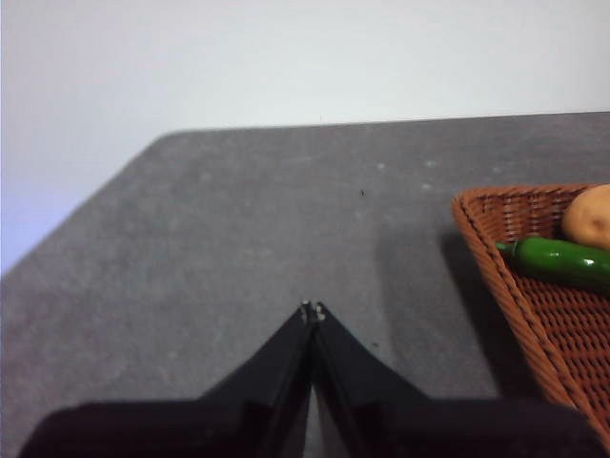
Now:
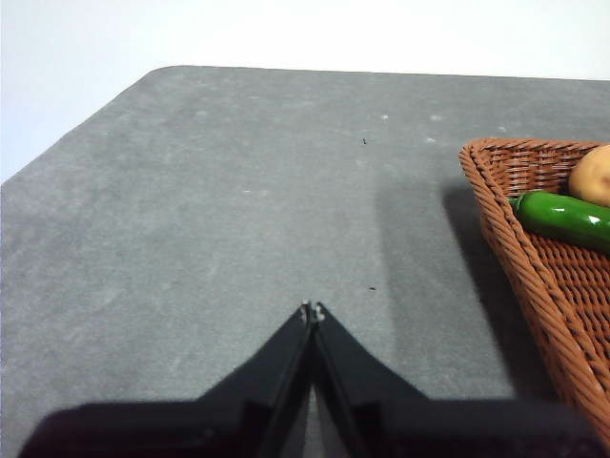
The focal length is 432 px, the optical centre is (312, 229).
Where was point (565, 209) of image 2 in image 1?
[559, 253]
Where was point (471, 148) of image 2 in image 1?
[461, 199]
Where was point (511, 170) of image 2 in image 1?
[504, 216]
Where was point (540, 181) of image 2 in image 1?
[534, 225]
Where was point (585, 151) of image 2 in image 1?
[575, 193]
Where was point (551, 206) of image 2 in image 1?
[545, 251]
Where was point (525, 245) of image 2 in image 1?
[518, 298]
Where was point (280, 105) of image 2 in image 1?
[280, 162]
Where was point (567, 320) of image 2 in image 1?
[562, 377]
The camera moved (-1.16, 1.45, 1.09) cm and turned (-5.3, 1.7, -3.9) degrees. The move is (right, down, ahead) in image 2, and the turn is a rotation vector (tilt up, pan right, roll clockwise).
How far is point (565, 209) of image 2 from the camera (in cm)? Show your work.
Same point in image 1: (559, 253)
Lens distortion: small
Corrected for the turn = (559, 253) rotated by (5.3, -1.7, 3.9) degrees = (541, 229)
Shift in x = 541 - 565 = -24 px
Pixels from centre = 541 - 312 = 229 px
Depth = (focal length × move right - pixels from centre × move ahead) / shift = (432 × (-1.16) - 229 × 1.09) / (-24) = (-501.12 - 249.61) / (-24) = -750.73 / (-24) = 31.3 cm
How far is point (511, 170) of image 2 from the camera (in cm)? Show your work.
Same point in image 1: (504, 216)
Lens distortion: small
Corrected for the turn = (504, 216) rotated by (5.3, -1.7, 3.9) degrees = (492, 189)
Shift in x = 492 - 511 = -19 px
Pixels from centre = 492 - 312 = 180 px
Depth = (focal length × move right - pixels from centre × move ahead) / shift = (432 × (-1.16) - 180 × 1.09) / (-19) = (-501.12 - 196.2) / (-19) = -697.32 / (-19) = 36.7 cm
